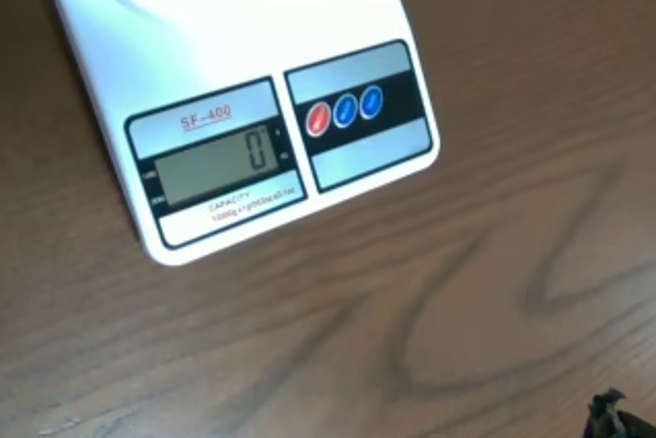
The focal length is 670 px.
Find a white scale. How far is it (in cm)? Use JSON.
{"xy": [251, 70], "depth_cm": 28.2}
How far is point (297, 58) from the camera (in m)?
0.29
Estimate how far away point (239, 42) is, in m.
0.28
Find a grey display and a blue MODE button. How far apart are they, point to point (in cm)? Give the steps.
Grey display: pixel (233, 159), depth: about 27.9 cm
Blue MODE button: pixel (371, 99), depth: about 30.7 cm
Gap across the image: about 6.8 cm
Depth gap = 30.7 - 27.9 = 2.8 cm
Straight-line distance = sqrt(gap across the image^2 + depth gap^2) = sqrt(6.8^2 + 2.8^2) = 7.4 cm
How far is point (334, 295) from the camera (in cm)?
31.1
